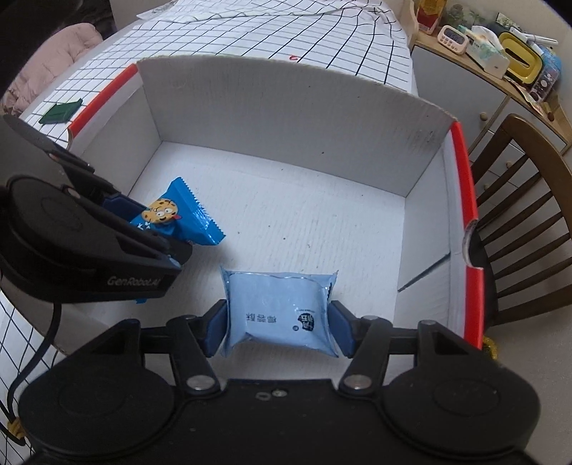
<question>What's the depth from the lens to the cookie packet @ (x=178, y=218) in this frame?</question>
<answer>6.7 in</answer>
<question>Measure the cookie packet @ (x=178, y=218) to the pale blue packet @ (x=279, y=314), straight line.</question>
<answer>3.7 in</answer>
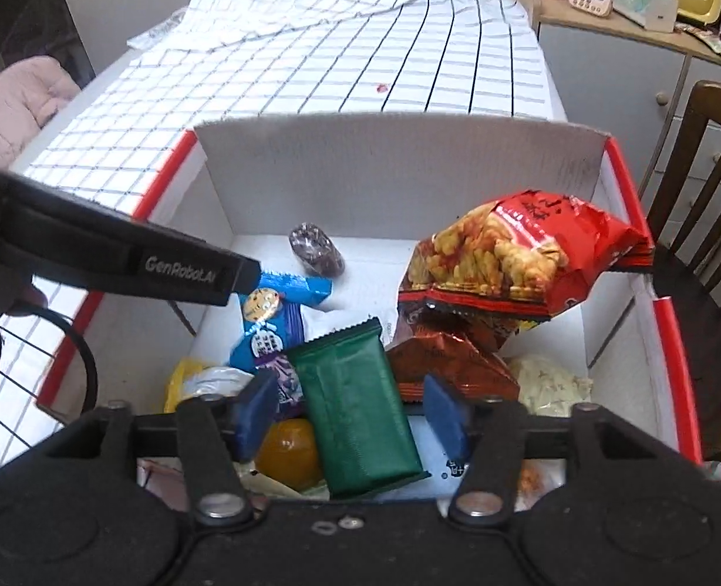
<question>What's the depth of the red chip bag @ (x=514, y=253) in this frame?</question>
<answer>6.1 in</answer>
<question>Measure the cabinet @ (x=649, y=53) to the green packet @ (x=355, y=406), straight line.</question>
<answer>29.8 in</answer>
